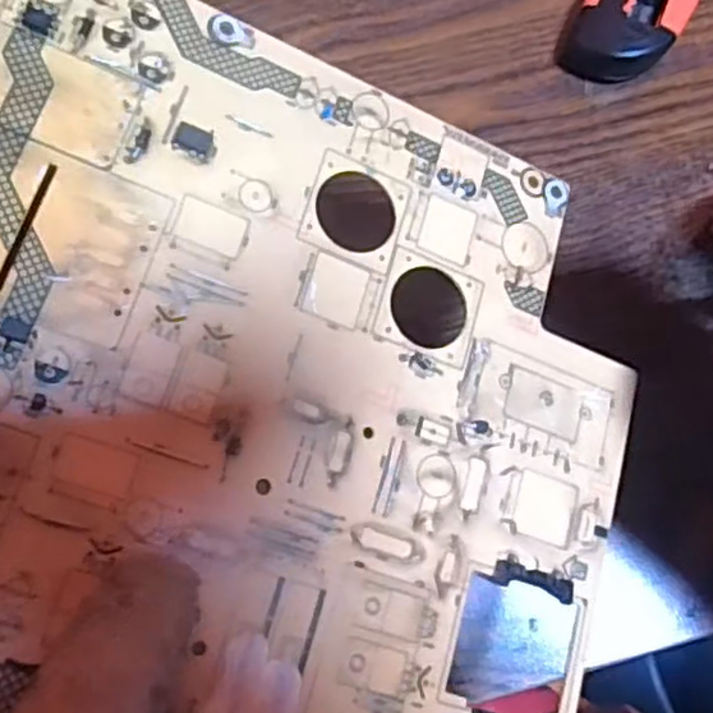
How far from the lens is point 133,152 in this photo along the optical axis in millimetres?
204

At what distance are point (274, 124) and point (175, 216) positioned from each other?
40 mm

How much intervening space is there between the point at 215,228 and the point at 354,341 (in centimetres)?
4.8

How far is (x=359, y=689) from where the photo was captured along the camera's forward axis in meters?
0.203

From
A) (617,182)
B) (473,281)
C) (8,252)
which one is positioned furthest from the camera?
(617,182)

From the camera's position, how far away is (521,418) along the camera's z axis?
23.4cm

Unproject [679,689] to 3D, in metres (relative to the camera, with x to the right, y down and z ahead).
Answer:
(0.222, 0.229, 0.562)

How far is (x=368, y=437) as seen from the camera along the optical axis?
0.215 m

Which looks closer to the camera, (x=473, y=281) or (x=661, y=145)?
(x=473, y=281)

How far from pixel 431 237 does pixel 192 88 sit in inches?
3.07

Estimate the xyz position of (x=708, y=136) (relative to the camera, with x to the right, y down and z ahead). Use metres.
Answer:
(0.137, -0.086, 0.314)

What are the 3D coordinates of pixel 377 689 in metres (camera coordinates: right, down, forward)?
(0.005, 0.084, 0.205)

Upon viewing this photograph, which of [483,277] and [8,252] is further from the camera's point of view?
[483,277]

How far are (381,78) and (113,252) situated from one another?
0.537 ft

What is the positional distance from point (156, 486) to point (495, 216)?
0.414ft

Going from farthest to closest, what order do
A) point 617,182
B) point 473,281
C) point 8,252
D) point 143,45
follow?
point 617,182, point 473,281, point 143,45, point 8,252

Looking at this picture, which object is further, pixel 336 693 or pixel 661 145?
pixel 661 145

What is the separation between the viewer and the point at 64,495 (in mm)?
185

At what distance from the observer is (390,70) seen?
31.9 centimetres

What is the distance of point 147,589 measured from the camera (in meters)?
0.170

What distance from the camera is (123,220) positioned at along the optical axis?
0.200 metres

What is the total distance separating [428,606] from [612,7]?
0.766ft

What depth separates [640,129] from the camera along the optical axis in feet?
1.029
